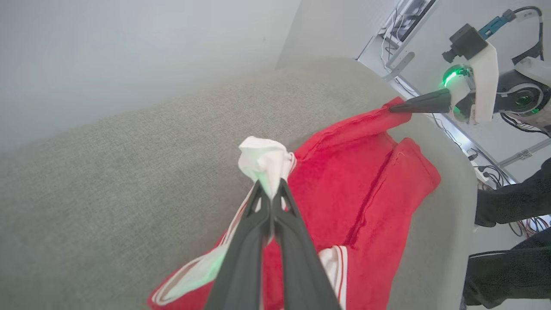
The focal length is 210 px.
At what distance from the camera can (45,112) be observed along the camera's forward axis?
0.32 m

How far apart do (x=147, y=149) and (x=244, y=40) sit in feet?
1.10

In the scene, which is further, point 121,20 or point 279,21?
point 279,21

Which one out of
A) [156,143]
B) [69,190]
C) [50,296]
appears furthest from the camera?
[156,143]

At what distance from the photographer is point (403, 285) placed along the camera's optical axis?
26.4cm

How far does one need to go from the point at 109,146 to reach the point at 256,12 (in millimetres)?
373

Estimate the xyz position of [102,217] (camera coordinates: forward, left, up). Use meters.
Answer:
(0.194, 0.165, -0.067)

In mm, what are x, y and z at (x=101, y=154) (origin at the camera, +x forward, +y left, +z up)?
(237, 202, -9)

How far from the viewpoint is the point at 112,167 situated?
0.755 feet

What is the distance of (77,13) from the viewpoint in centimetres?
26.2

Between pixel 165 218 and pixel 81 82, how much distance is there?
29.1 cm

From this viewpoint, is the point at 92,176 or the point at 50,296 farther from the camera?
the point at 92,176

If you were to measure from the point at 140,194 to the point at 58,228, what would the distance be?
0.07m

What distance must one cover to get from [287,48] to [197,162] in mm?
450

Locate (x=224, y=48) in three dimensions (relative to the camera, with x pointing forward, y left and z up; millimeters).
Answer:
(455, 113, 213)

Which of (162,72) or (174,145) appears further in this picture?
(162,72)

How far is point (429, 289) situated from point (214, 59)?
21.41 inches

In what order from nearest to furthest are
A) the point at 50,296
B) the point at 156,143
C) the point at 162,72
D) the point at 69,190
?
the point at 50,296
the point at 69,190
the point at 156,143
the point at 162,72

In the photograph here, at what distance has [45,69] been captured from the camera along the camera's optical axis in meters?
0.28

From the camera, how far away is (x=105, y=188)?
212mm

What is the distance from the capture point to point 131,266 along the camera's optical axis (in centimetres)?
17.6

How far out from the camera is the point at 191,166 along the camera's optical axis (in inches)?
10.12

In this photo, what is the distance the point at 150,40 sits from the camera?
34.9 centimetres
